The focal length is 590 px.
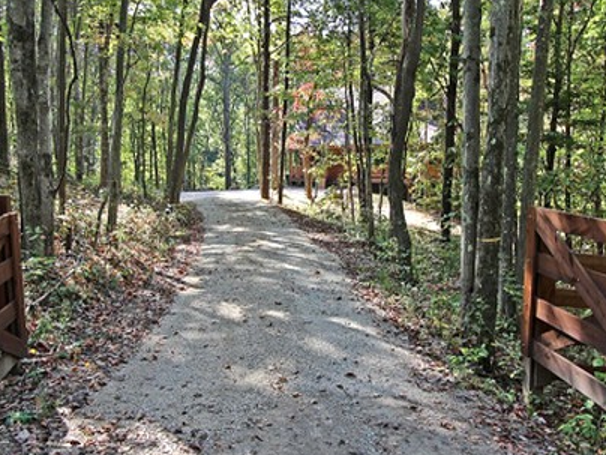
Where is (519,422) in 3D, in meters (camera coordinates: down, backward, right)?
(1.80, -5.35, 1.99)

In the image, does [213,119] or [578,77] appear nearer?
[578,77]

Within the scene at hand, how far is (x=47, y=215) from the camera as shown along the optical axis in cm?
909

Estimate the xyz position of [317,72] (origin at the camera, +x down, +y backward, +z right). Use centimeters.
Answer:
(-475, -1839, 42)

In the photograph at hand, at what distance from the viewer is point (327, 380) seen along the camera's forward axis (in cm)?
586

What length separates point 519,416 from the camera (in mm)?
5496

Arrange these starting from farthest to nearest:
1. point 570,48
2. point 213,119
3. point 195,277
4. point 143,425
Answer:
point 213,119
point 570,48
point 195,277
point 143,425

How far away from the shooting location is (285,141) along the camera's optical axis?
82.7ft

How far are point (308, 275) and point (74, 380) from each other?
18.2 feet

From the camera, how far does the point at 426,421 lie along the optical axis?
508cm

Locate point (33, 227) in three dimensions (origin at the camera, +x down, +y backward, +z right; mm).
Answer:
(8, -8918, -4146)

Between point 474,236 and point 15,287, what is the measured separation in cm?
522

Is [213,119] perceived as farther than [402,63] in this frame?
Yes

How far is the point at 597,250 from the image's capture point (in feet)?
40.6

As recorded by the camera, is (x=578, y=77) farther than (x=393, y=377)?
Yes

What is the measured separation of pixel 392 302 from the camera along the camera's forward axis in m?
9.39

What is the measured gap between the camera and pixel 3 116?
18861 mm

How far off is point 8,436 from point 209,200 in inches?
848

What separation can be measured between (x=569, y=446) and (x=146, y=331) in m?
5.11

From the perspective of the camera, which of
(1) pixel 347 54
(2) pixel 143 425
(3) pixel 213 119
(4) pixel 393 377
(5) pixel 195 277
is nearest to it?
(2) pixel 143 425

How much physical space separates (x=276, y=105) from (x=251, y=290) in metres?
18.1

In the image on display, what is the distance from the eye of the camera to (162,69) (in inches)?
1195

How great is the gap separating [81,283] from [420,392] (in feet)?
17.5
